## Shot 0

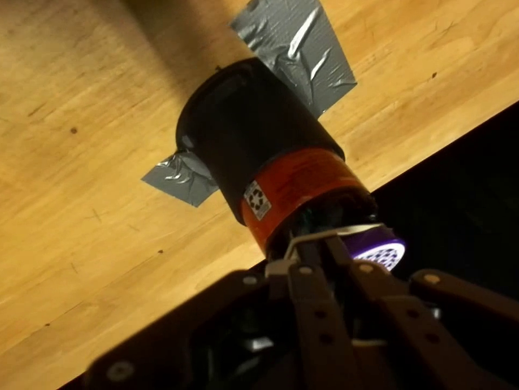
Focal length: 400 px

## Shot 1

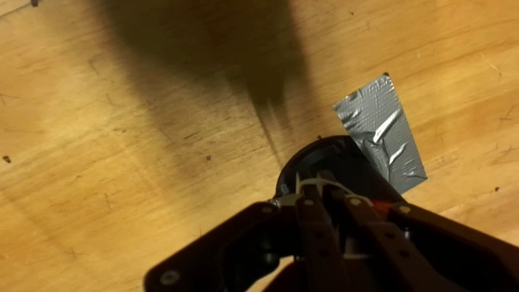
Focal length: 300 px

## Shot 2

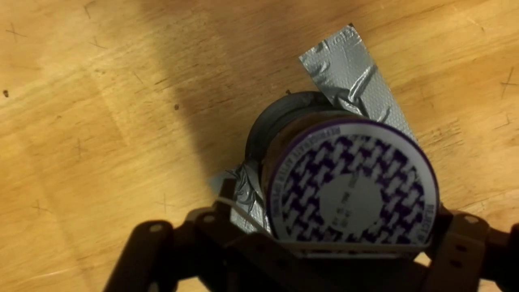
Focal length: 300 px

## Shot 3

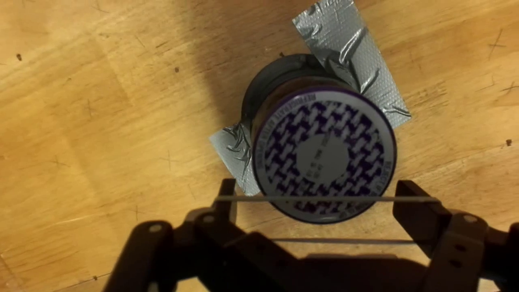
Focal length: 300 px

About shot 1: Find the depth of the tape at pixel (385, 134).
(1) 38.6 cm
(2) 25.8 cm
(2) 25.8 cm
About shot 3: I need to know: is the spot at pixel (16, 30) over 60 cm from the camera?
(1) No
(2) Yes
(1) No
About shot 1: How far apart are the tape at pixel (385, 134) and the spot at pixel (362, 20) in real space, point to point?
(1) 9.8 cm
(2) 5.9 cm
(1) 9.8 cm
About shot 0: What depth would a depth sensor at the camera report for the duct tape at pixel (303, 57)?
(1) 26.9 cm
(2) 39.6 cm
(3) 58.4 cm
(1) 26.9 cm
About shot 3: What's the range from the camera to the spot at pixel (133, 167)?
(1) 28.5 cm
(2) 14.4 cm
(1) 28.5 cm
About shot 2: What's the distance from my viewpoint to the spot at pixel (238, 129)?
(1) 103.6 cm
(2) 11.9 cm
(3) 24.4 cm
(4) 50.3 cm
(3) 24.4 cm
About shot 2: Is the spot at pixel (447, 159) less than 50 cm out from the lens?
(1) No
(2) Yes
(2) Yes
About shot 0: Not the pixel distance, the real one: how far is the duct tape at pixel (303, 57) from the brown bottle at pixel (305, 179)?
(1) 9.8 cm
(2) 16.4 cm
(1) 9.8 cm
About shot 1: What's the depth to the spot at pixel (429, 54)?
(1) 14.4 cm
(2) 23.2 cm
(2) 23.2 cm
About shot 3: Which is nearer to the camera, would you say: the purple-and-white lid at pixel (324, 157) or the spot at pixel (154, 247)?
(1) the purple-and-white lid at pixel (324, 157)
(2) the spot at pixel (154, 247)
(2) the spot at pixel (154, 247)
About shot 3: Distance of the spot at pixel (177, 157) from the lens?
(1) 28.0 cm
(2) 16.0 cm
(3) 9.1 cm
(1) 28.0 cm
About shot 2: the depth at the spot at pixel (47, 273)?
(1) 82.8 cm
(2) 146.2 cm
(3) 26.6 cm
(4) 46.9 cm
(3) 26.6 cm
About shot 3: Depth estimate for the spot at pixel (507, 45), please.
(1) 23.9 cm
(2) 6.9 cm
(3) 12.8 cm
(1) 23.9 cm
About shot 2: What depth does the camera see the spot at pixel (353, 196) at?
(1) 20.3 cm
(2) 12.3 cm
(2) 12.3 cm
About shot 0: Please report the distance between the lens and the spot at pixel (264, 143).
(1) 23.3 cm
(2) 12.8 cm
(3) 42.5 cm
(1) 23.3 cm
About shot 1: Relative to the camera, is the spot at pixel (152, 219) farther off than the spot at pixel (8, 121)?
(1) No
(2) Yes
(2) Yes
